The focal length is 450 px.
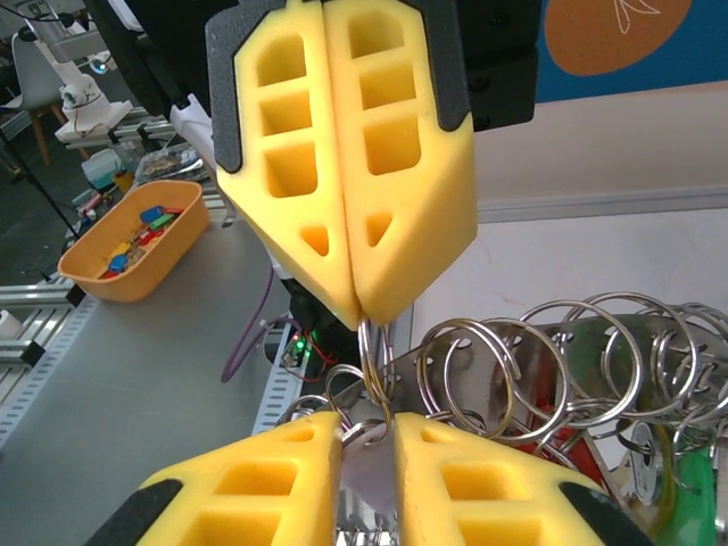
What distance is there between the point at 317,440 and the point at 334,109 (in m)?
0.060

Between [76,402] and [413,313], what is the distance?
0.459 meters

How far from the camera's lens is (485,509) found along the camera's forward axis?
0.191ft

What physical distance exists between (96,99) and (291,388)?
103.8 centimetres

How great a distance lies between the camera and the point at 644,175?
2.275 feet

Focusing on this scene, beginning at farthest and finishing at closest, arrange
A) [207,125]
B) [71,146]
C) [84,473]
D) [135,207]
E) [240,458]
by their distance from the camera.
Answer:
[71,146] > [135,207] > [84,473] > [207,125] > [240,458]

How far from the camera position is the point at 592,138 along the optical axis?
0.658m

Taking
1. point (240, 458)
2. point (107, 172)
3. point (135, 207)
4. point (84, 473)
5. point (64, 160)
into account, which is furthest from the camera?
point (64, 160)

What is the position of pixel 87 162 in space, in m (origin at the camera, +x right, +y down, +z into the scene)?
(-1.673, -0.676, 2.698)

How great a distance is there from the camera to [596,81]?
0.595 meters

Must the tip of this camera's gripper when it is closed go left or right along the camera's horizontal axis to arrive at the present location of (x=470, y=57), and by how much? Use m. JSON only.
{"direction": "right", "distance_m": 0.029}

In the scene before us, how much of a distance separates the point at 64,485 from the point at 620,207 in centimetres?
82.1

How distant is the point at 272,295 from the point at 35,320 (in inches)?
16.15

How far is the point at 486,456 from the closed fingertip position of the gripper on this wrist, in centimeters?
2.9

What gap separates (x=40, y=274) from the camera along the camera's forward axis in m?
2.282

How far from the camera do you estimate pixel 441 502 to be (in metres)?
0.059

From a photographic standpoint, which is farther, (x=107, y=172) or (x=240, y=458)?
(x=107, y=172)

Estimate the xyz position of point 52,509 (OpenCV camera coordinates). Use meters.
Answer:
(-0.339, 0.259, 0.487)

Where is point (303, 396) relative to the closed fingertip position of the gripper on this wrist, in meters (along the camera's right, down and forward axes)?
(-0.066, 0.102, 0.399)

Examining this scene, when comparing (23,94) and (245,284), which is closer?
(245,284)

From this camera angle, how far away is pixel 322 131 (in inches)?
3.25

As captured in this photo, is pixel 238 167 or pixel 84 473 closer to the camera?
pixel 238 167

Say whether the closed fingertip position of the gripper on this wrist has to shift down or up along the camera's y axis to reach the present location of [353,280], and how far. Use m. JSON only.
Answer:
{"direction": "up", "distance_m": 0.032}

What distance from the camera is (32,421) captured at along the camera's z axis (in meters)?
0.577

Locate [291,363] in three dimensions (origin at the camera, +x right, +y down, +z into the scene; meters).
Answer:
(-0.085, 0.110, 0.546)

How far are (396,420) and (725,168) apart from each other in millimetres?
816

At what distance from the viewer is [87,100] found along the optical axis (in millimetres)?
1126
